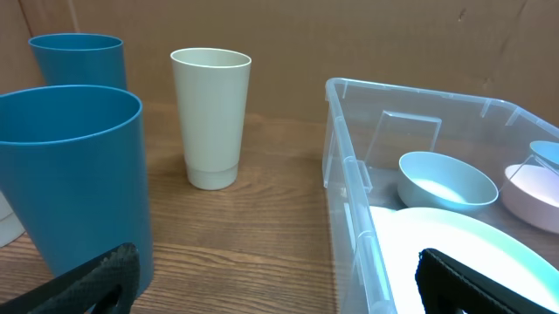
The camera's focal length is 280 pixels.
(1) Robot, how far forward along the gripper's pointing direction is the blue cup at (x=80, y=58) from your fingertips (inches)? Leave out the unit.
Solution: 9.3
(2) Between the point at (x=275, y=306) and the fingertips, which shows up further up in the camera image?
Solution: The fingertips
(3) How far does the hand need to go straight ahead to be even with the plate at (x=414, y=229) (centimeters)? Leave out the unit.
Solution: 17.9
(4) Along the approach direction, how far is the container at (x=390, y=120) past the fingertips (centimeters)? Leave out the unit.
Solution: 33.9
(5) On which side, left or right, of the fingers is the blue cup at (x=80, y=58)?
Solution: left
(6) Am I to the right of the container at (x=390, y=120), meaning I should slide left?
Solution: No
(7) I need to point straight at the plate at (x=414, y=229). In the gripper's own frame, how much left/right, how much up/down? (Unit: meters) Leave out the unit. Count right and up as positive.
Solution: 0.151, -0.141
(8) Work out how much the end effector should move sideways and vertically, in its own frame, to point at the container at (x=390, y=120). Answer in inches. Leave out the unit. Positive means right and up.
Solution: 6.6, -2.6
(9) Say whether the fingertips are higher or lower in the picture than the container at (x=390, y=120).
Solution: Lower
